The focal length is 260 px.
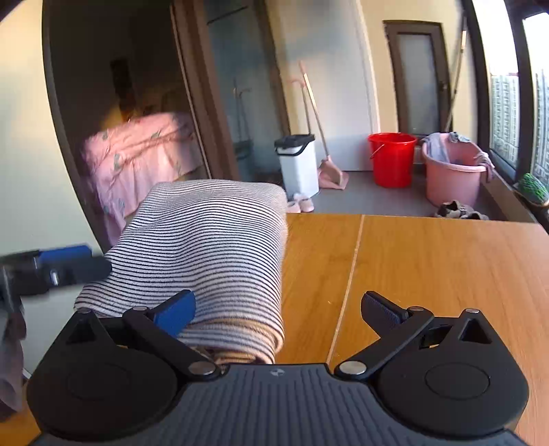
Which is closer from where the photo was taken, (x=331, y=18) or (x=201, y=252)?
(x=201, y=252)

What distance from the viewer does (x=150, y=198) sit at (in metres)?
0.249

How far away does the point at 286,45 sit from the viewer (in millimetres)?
1497

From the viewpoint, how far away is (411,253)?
23.0cm

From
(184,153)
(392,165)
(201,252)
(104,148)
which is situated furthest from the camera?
(184,153)

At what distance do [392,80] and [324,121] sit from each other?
607mm

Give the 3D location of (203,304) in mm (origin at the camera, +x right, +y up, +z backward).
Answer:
(-45, -42, -141)

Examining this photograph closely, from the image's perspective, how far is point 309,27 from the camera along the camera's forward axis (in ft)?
4.489

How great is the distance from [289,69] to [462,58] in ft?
4.207

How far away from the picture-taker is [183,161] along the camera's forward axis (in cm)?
164.1

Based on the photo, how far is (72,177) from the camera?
20.08 inches

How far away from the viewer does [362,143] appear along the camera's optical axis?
172.2 centimetres

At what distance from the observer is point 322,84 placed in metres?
1.587

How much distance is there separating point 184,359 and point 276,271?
0.383ft

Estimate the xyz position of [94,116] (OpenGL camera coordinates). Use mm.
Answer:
(-2245, 1410, -2246)

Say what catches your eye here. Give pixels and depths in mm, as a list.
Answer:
- pink tub (453,172): 1042 mm
- white bin (299,164): 1449 mm
- pink bed (137,151): 1254 mm
- red bucket (390,158): 1418 mm

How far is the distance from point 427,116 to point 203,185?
5.974 feet

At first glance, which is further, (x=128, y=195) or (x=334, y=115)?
(x=334, y=115)
